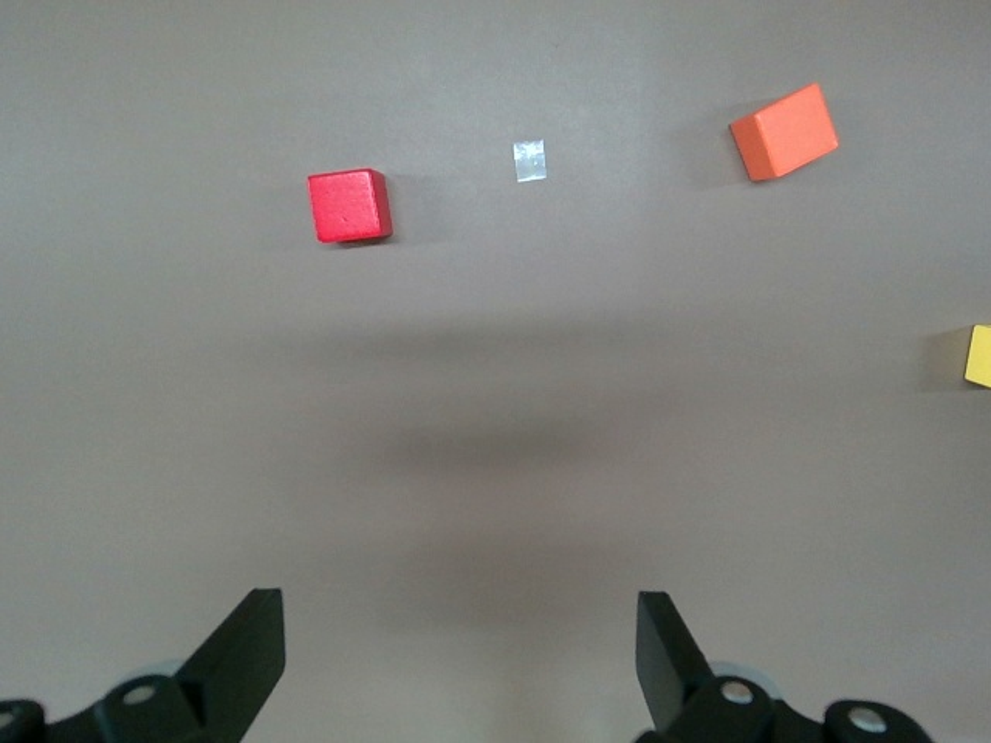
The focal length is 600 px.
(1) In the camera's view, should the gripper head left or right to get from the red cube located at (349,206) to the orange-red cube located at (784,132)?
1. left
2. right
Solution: 2
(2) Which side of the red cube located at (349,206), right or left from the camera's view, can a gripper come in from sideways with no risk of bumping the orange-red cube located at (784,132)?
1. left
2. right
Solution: 1
